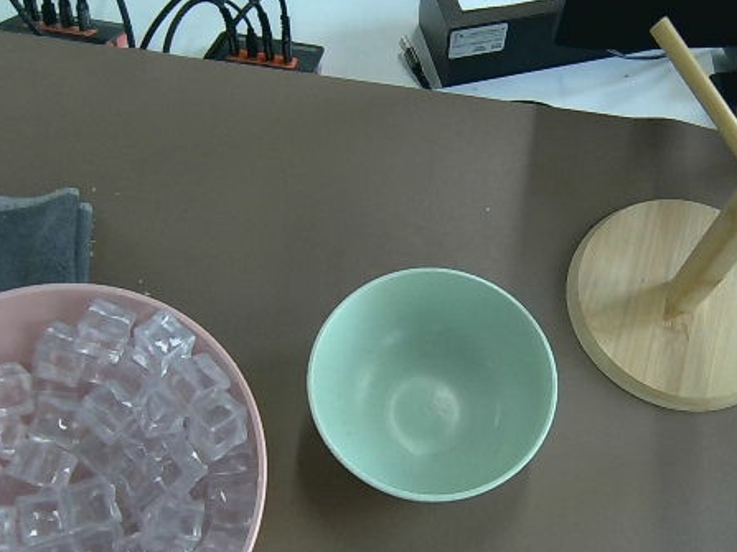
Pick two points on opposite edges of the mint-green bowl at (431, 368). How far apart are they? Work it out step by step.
Physical size ≈ 13.4 cm
Opposite edges: (307, 385), (556, 385)
Apparent size = 556 - 307 = 249 px
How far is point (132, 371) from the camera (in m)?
0.38
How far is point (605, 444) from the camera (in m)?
0.47
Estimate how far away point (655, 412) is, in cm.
47.6
